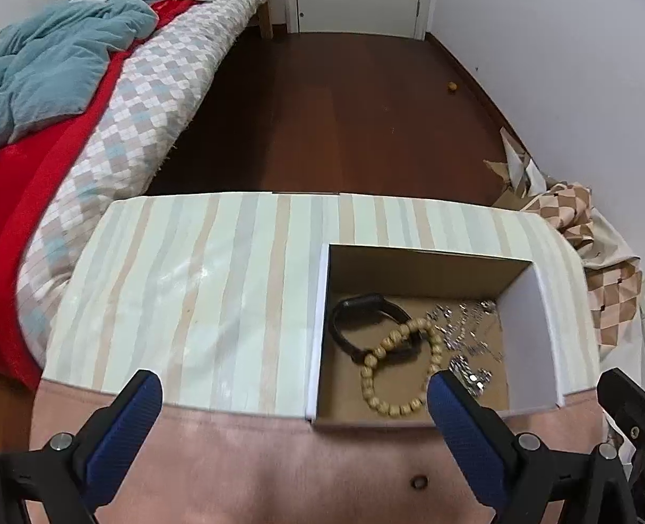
greater camera distance (the point at 299,58, the point at 348,231):
the point at 299,58
nearer of the point at 259,174 and the point at 185,32:
the point at 185,32
the point at 446,37 behind the point at 344,103 (depth):
0.3 metres
true distance the point at 299,58 to the point at 344,103:
0.6 metres
